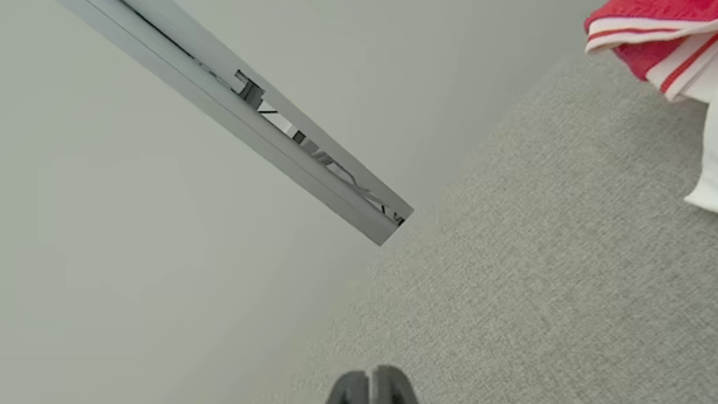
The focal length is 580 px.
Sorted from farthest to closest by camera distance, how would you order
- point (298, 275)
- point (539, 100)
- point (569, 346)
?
point (298, 275), point (539, 100), point (569, 346)

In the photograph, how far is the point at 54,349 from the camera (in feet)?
2.50

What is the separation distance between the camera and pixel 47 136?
679mm

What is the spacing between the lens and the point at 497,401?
0.22 metres

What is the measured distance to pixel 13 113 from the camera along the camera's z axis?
667 mm

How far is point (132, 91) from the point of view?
0.67 meters

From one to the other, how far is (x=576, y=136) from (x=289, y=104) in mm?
432

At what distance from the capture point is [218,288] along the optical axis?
75.3 cm

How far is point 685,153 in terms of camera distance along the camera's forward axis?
0.24 m

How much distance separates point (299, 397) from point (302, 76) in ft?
1.35

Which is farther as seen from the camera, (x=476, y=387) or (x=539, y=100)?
(x=539, y=100)

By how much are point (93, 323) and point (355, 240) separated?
0.37m

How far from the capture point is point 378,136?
0.71 meters

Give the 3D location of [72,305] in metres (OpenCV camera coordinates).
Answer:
(-0.375, 0.132, 0.745)

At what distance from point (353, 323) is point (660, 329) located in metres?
0.22

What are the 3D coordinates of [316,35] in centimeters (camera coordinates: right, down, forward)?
(-4.6, -17.2, 67.0)

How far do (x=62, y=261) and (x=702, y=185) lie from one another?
71.8 cm

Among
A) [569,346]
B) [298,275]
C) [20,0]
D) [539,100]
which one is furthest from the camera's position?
[298,275]

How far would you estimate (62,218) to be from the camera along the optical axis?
710 mm

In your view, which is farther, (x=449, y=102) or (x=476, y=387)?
(x=449, y=102)

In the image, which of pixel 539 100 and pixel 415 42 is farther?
pixel 415 42

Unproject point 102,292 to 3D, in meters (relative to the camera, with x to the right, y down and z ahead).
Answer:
(-0.333, 0.115, 0.743)
